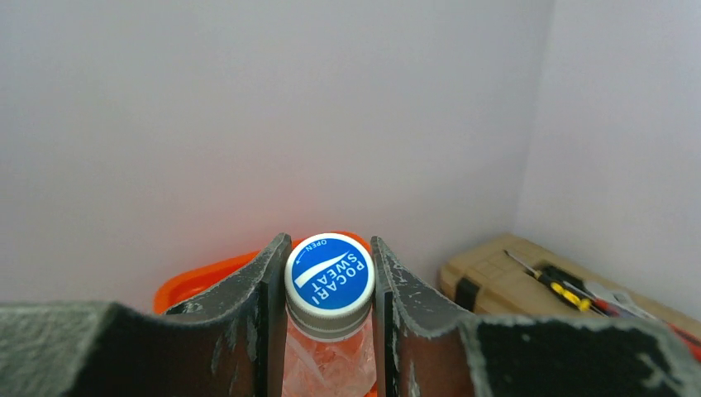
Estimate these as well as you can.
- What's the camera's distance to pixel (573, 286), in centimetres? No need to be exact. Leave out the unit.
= 66
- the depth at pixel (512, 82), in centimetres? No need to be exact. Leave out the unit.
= 72
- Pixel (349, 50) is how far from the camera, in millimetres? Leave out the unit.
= 539
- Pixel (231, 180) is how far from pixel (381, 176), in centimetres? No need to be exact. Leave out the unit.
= 27
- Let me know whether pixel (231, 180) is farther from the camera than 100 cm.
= Nope.
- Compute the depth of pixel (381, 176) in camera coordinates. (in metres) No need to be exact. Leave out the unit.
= 0.66
